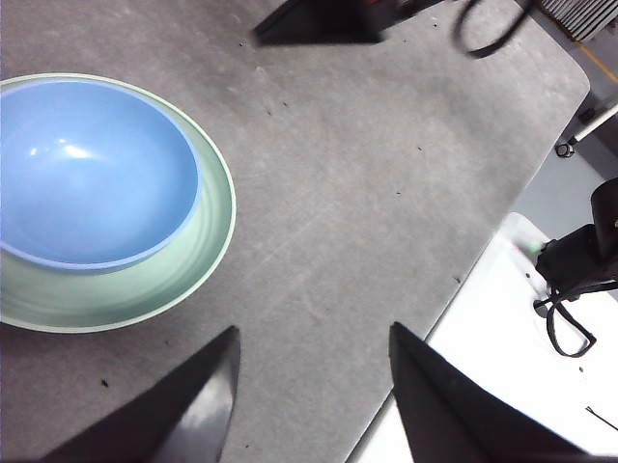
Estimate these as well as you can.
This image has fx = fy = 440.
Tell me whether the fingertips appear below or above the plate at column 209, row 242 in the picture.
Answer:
below
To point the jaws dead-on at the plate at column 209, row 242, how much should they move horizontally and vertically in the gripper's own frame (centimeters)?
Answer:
7.8 centimeters to the left, 4.6 centimeters down
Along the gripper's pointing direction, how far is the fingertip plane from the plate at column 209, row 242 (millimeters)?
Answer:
186 millimeters
